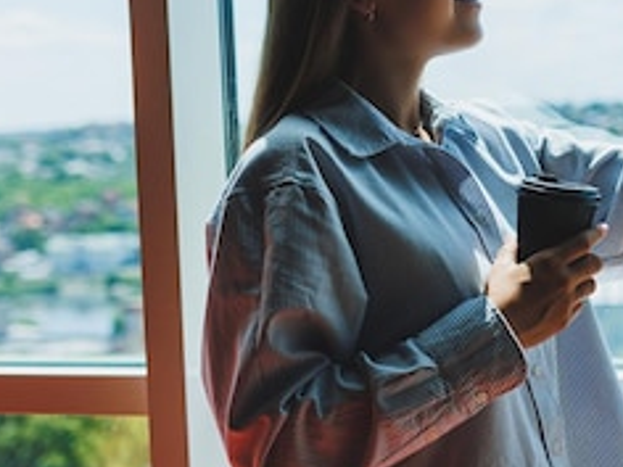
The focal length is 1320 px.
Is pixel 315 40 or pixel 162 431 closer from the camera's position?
pixel 315 40

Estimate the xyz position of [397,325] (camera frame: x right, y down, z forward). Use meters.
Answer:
(0.09, 0.10, 1.41)

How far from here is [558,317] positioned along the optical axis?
52.4 inches

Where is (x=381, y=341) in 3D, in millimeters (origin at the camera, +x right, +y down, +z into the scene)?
(75, 115, 1412)

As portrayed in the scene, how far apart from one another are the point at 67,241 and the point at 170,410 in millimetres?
367

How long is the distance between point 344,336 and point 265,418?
12 centimetres

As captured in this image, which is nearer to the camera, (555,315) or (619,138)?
(555,315)

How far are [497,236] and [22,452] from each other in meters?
0.94

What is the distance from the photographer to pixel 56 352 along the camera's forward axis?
2.08 m

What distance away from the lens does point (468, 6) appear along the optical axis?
1.52 m

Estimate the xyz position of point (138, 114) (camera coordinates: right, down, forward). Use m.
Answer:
(-0.24, -0.16, 1.83)

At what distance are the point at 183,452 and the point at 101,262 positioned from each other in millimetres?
357

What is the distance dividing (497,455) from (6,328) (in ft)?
3.24

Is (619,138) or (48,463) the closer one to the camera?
(619,138)

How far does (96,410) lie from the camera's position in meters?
1.97

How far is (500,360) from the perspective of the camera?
131cm

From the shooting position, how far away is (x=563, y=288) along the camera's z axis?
1.33m

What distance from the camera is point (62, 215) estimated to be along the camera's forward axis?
2071 mm

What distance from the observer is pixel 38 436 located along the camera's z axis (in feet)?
6.81

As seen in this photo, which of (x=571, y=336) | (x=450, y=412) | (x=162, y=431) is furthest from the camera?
(x=162, y=431)

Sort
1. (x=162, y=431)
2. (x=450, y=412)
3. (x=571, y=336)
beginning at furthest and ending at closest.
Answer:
(x=162, y=431)
(x=571, y=336)
(x=450, y=412)

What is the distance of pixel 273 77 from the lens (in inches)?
60.7

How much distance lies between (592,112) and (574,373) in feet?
1.36
